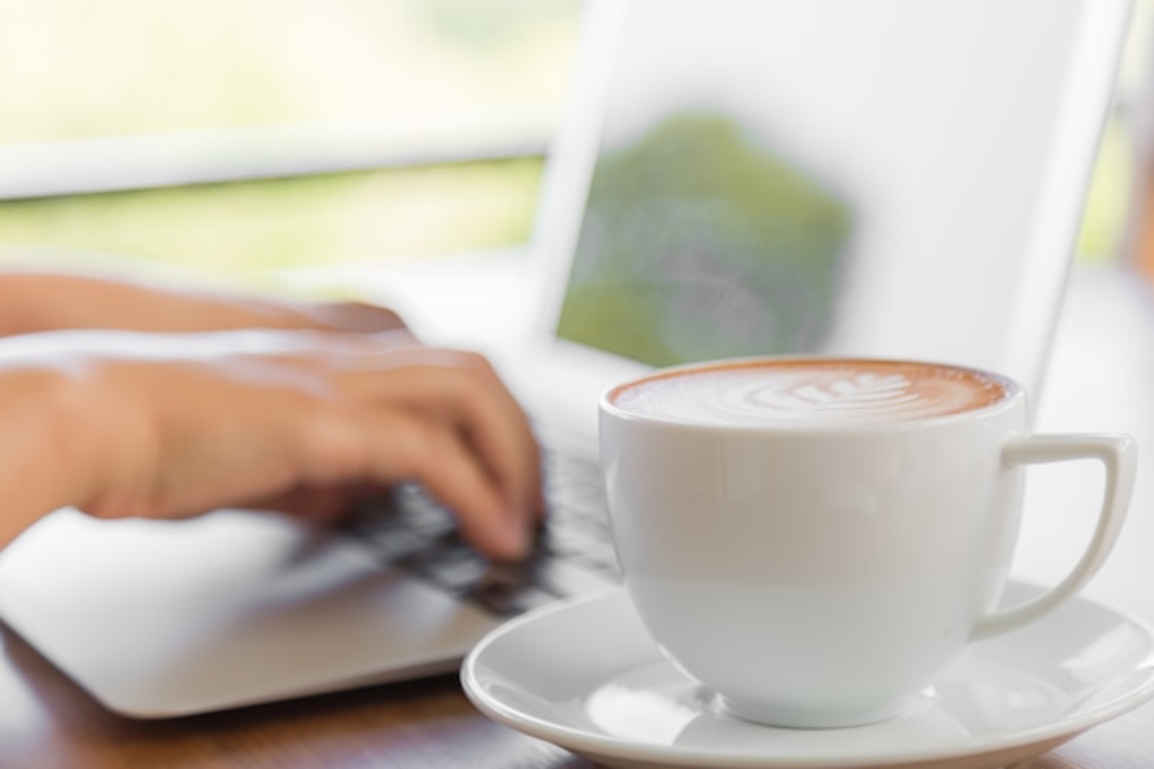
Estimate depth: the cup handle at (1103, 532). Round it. Around 61 centimetres.
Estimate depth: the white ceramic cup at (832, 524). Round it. Around 61 centimetres.
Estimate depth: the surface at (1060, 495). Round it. Around 88 centimetres.
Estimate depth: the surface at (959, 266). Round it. Around 83 centimetres.
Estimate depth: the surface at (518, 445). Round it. Around 86 centimetres.
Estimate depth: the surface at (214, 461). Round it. Around 82 centimetres.
